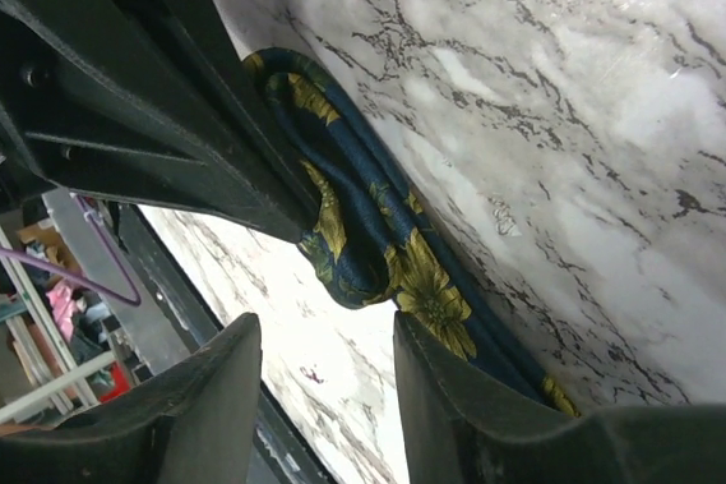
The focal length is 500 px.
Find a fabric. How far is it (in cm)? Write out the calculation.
Pixel: (373, 247)
Edges: (330, 295), (430, 222)
Apparent size = √((430 - 330)² + (295 - 222)²) = 124 px
Physical size ≈ 3.9 cm
Distance from the camera = focal length · physical size / apparent size = 500 · 3.9 / 124 = 15.7 cm
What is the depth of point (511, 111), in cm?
11.3
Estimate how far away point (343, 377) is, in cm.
25.4
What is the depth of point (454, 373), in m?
0.09
